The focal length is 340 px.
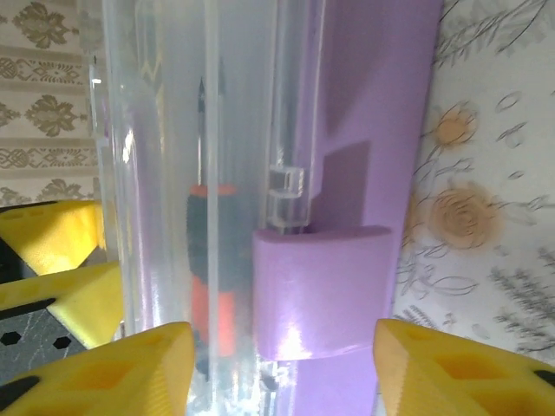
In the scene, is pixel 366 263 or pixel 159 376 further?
pixel 366 263

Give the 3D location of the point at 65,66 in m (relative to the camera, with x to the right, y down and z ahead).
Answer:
(-0.364, -0.240, 0.568)

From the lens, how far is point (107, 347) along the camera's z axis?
7.5cm

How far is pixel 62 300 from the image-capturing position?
0.13 m

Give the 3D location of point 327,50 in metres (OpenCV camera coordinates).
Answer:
(0.015, -0.051, 0.110)

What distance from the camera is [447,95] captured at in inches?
5.68

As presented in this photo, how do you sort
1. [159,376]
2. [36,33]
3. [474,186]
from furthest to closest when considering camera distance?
[36,33], [474,186], [159,376]

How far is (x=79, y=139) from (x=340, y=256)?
0.63 m

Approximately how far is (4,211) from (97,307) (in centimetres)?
11.1

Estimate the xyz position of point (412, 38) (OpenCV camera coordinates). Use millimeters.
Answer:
(53, -68, 135)

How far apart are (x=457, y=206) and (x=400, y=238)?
31 mm

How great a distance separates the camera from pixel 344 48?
0.370 feet

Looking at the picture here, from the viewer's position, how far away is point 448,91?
14.3cm

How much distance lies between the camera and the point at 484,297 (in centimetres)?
13.9

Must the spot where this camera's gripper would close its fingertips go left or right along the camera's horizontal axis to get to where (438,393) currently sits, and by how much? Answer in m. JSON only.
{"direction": "right", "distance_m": 0.026}

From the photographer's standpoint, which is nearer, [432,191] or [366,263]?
[366,263]

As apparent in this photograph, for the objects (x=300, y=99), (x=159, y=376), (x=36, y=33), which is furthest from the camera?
(x=36, y=33)

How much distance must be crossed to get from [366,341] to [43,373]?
102 mm

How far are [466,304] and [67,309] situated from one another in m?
0.17

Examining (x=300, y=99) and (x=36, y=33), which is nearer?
(x=300, y=99)

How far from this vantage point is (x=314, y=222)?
0.13m

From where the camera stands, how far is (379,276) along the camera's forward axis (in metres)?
0.12

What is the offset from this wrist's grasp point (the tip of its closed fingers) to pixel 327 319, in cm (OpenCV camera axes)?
(1.6, 0.4, 2.7)

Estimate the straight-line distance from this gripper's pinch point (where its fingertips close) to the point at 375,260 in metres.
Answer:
0.05

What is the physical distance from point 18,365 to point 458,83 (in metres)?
0.21

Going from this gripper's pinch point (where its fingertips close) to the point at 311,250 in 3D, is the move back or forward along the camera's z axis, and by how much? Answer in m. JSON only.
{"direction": "forward", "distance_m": 0.020}

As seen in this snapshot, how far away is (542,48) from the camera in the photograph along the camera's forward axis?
0.375 ft
